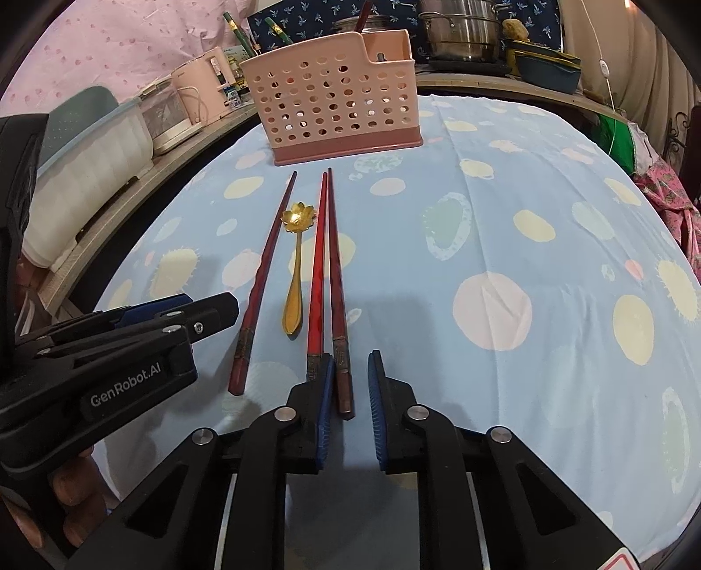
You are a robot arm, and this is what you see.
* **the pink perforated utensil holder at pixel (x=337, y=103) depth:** 237 millimeters
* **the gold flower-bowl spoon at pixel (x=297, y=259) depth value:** 186 millimeters
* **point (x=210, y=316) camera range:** 117 millimeters
